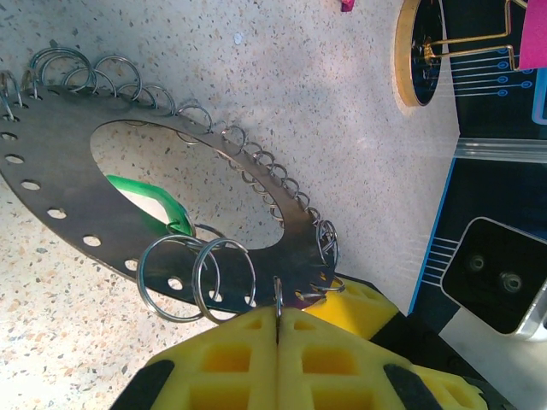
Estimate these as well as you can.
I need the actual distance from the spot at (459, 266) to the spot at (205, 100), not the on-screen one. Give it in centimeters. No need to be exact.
17 cm
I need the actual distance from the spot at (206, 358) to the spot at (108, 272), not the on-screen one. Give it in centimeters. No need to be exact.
13 cm
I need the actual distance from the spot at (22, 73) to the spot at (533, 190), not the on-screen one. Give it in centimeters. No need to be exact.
91 cm
